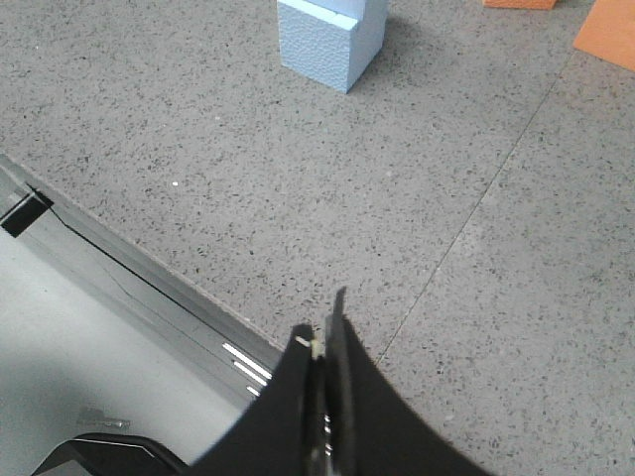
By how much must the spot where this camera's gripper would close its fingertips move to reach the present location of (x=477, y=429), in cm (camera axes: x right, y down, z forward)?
(8.4, 7.7, 14.7)

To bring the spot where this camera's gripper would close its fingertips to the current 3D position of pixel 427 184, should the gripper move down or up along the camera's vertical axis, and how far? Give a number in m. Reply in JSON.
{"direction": "up", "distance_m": 0.061}

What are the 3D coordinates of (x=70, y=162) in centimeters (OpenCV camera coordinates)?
(-17.0, -4.5, 34.3)

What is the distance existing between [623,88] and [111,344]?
3.540 ft

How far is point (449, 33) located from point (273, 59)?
150 millimetres

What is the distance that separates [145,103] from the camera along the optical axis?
14.57 inches

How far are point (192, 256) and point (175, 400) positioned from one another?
86.0 centimetres

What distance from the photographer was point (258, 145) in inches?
13.90

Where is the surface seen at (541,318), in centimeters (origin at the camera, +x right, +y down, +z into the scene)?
(13.5, 5.5, 29.4)

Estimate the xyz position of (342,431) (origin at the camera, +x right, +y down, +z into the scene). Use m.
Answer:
(0.004, 0.032, 0.076)

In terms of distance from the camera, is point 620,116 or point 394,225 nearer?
point 394,225

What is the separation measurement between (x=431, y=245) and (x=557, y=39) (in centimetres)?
23.1

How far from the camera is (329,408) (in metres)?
0.098

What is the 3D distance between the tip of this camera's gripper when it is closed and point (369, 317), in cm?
18.0

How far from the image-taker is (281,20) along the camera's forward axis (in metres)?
0.354

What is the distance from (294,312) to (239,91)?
18.3 cm

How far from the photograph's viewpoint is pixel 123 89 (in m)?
0.376

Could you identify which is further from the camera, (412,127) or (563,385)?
(412,127)

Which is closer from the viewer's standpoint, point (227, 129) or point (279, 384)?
point (279, 384)

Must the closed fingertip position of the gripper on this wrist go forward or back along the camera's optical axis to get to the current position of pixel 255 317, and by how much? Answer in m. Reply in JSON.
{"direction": "forward", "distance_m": 0.175}

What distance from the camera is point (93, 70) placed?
0.386 m

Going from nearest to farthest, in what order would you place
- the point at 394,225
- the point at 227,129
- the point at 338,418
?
1. the point at 338,418
2. the point at 394,225
3. the point at 227,129

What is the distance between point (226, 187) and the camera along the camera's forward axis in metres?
0.335

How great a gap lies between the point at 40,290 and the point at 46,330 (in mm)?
107

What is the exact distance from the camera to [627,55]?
387 millimetres

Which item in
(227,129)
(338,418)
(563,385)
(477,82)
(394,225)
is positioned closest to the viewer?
(338,418)

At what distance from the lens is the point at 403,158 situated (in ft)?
1.146
